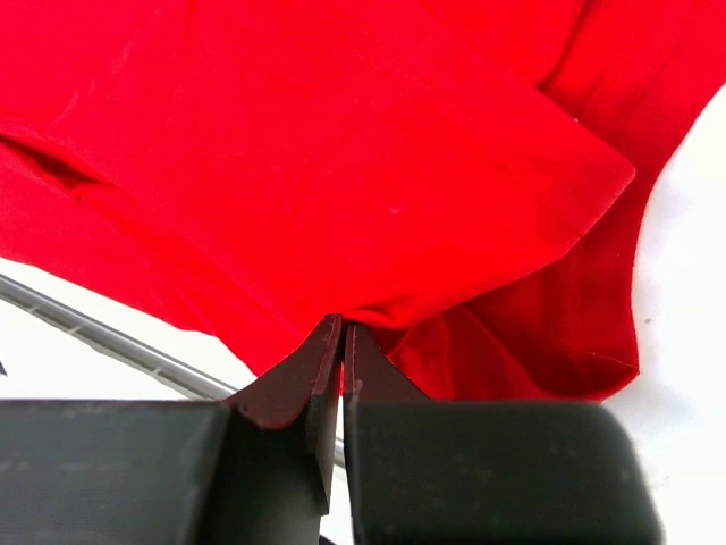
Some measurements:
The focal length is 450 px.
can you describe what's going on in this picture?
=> a dark two-fingered gripper is reaching in from the bottom, with its tips at the edge of a rumpled piece of red fabric. the fabric lies on a white surface and fills much of the view. a thin grey metallic-looking bar runs diagonally at the lower left.
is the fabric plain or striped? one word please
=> plain
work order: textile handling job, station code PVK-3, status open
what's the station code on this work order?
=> the station code is PVK-3.
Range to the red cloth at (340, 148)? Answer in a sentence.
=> The distance from the camera to the red cloth at (340, 148) comes out to 0.17 m.
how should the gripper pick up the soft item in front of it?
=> pinch a raised fold or loose edge gently and lift slowly so it doesn't slip or snag.
